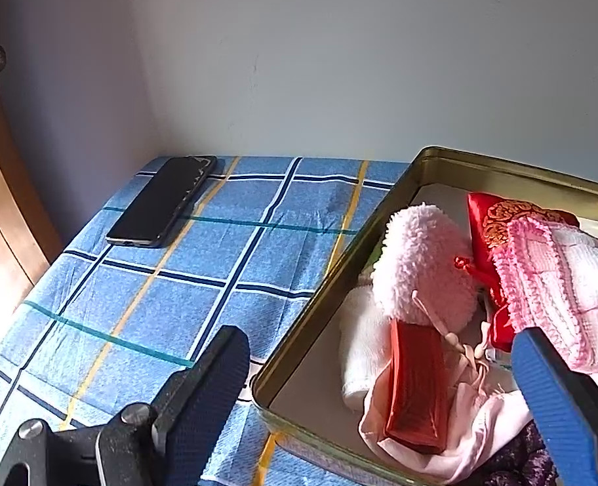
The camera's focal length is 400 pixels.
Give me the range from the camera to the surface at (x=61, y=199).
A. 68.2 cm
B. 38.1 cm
A. 68.2 cm
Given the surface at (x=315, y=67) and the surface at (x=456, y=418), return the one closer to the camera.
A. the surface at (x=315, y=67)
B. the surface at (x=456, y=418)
B. the surface at (x=456, y=418)
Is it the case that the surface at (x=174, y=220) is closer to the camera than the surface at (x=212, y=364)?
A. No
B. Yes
A. No
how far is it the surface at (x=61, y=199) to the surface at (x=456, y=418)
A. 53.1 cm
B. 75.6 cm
B. 75.6 cm
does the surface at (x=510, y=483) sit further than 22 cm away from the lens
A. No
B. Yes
A. No
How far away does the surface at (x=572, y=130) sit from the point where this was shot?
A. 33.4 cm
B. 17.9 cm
A. 33.4 cm
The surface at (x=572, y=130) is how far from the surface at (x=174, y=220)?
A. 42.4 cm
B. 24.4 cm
A. 42.4 cm
